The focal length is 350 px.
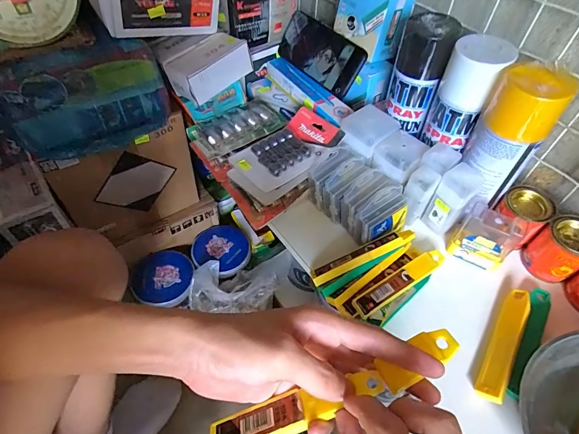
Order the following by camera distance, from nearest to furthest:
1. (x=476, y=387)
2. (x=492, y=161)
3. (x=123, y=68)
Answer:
(x=476, y=387)
(x=492, y=161)
(x=123, y=68)

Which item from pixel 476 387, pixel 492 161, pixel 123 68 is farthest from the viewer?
pixel 123 68

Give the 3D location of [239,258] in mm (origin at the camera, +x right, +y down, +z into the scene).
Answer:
(-97, 81, 688)

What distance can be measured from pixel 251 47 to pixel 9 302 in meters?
0.491

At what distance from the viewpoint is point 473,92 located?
38.9 centimetres

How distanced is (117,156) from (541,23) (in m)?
0.571

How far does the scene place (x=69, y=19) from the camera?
1.440 ft

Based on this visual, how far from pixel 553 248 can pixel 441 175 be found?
150 millimetres

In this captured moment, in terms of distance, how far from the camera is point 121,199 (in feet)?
1.903

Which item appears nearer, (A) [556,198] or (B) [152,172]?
(A) [556,198]

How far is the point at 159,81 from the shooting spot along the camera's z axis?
0.498 metres

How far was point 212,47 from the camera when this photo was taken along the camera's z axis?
523 millimetres

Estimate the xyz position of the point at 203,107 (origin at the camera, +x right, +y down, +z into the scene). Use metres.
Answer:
(-0.131, -0.167, 0.535)

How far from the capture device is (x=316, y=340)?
0.781 feet

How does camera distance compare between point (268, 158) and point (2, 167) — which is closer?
point (268, 158)

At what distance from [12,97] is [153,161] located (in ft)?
0.641

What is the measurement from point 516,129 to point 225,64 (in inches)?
14.94

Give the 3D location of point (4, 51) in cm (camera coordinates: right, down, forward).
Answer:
(-34.8, -20.2, 42.7)

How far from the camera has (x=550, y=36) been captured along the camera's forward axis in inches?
15.91

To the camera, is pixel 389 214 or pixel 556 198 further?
pixel 556 198

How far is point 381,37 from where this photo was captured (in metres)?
0.504

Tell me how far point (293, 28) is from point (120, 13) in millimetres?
285

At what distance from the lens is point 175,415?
0.633 m
